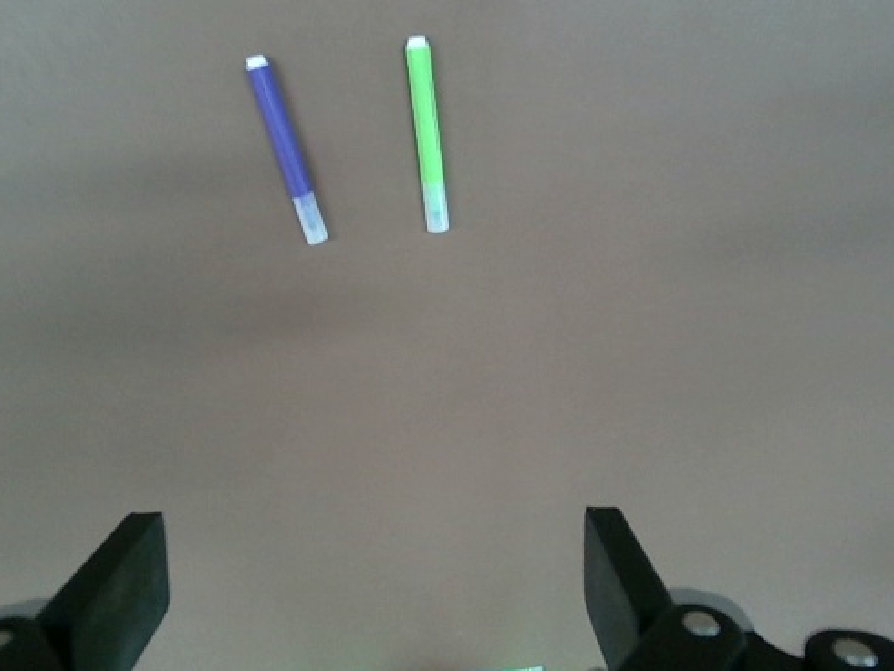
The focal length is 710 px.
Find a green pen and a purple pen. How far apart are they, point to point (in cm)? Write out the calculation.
Green pen: at (420, 66), depth ≈ 46.6 cm
Purple pen: at (261, 79), depth ≈ 46.9 cm
Gap in the image plane ≈ 10.6 cm
Depth gap = 46.9 - 46.6 = 0.3 cm
Distance = √(gap in the image plane² + depth gap²) = √(10.6² + 0.3²) = 10.6 cm
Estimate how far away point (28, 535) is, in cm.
58.6
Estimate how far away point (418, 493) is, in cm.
57.6
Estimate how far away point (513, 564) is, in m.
0.599
